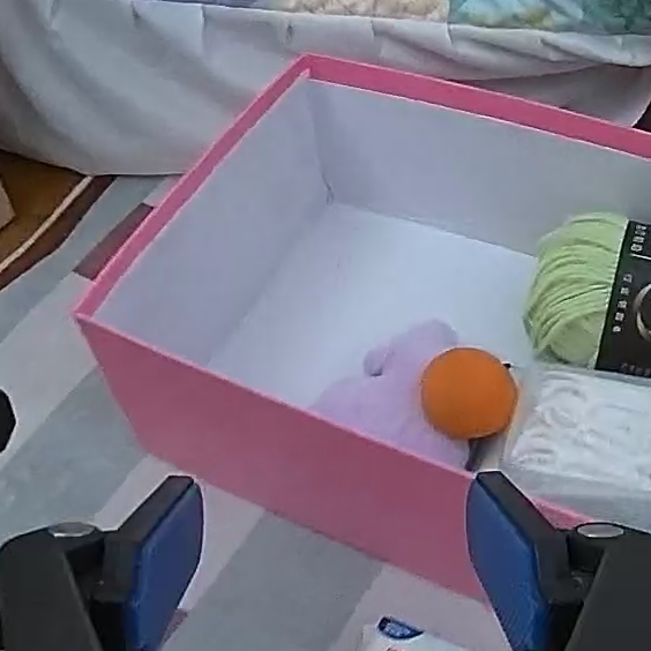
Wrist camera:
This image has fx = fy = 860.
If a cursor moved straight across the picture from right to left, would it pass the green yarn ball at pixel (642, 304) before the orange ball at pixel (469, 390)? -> Yes
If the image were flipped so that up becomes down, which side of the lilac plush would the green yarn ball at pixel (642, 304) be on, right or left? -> Right
